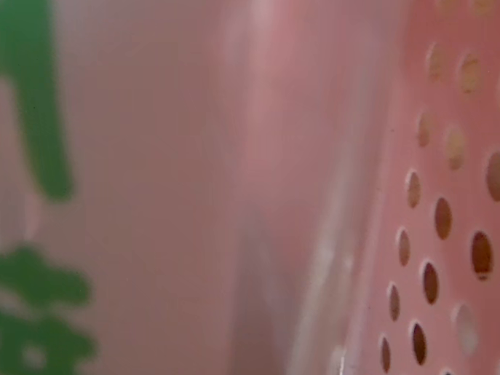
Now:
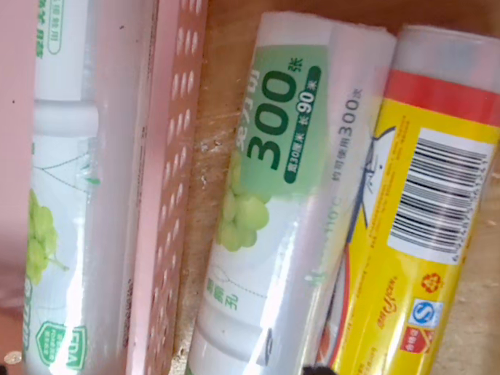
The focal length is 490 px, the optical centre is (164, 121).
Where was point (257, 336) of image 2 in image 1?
out of view
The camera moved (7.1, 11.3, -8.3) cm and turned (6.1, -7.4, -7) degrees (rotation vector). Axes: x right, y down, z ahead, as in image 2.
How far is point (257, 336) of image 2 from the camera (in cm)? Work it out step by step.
In image 1: out of view, so can't triangulate
Depth ≈ 17.6 cm
